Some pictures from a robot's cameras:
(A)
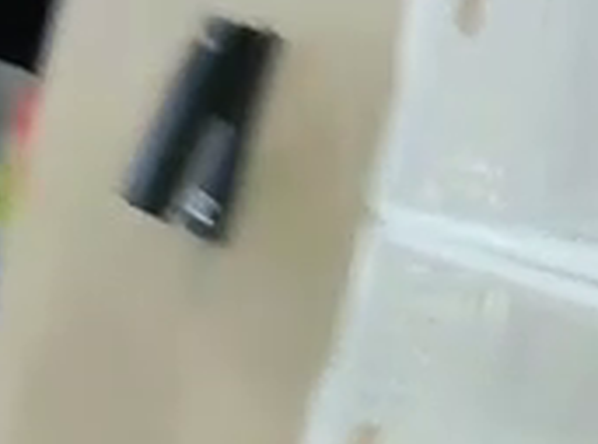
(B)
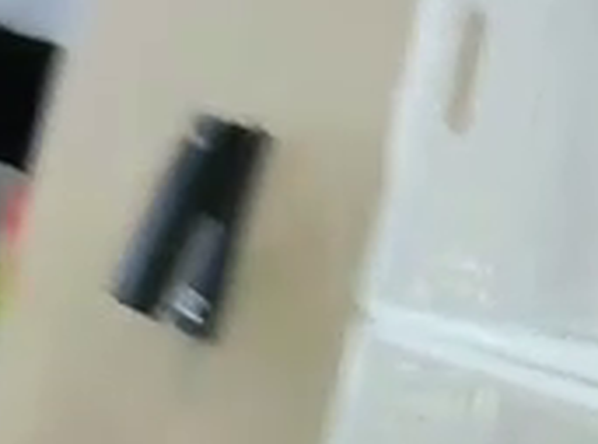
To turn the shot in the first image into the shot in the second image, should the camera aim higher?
yes
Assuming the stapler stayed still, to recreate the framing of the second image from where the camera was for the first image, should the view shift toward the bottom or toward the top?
toward the top
